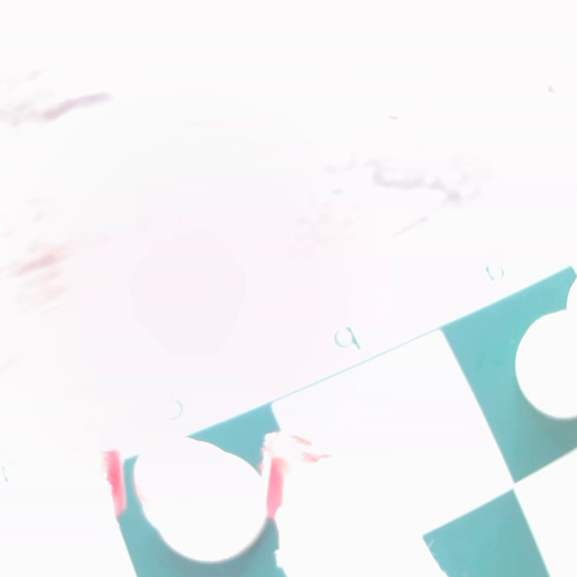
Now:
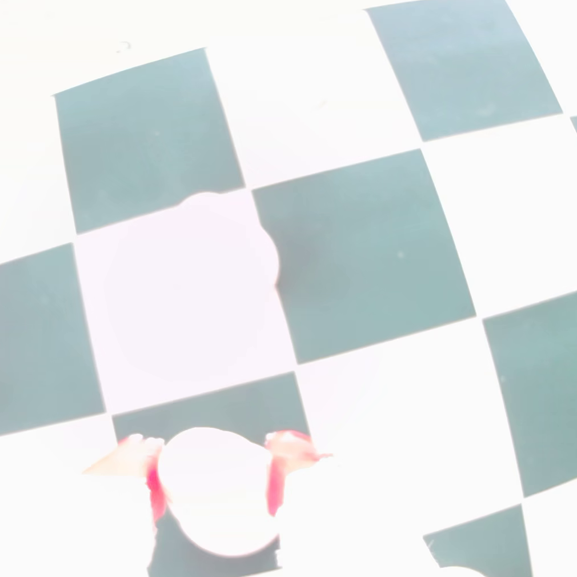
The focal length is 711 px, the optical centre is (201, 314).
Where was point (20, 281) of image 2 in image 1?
out of view
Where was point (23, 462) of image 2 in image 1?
out of view
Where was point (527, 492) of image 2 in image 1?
out of view
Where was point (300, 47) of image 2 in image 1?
[36, 527]
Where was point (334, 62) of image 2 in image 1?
[69, 545]
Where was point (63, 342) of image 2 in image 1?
out of view
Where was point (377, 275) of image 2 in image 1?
out of view
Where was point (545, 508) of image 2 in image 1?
out of view
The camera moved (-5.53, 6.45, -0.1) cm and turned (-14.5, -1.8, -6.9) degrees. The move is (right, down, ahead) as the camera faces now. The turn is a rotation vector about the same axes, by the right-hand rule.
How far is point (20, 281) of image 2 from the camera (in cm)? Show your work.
Match in image 1: out of view, so can't triangulate
Depth ~ 14.8 cm
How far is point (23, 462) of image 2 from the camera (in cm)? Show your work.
Match in image 1: out of view, so can't triangulate
Depth ~ 14.0 cm
